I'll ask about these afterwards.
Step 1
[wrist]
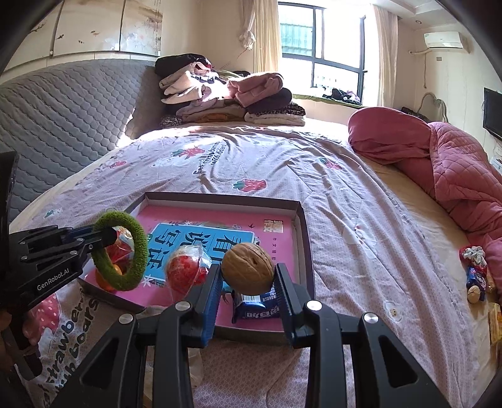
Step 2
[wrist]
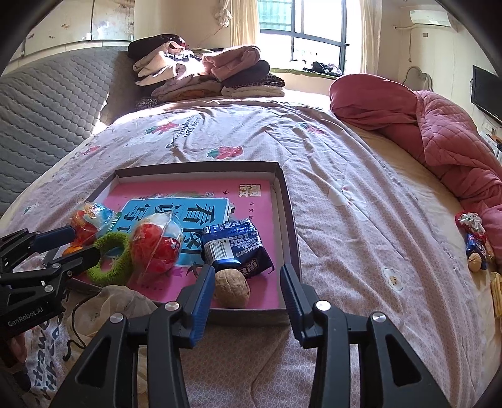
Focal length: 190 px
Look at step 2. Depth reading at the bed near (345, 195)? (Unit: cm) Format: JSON {"answer_cm": 26.9}
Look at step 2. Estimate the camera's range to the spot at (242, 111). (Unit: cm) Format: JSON {"answer_cm": 59.3}
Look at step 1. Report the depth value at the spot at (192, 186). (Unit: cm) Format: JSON {"answer_cm": 42.0}
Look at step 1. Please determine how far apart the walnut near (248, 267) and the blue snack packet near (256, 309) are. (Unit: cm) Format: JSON {"answer_cm": 8.4}
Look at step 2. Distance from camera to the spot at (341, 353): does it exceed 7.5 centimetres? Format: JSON {"answer": false}
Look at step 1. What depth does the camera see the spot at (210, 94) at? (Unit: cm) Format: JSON {"answer_cm": 106.2}
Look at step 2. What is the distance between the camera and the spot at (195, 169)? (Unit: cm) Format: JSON {"answer_cm": 29.5}
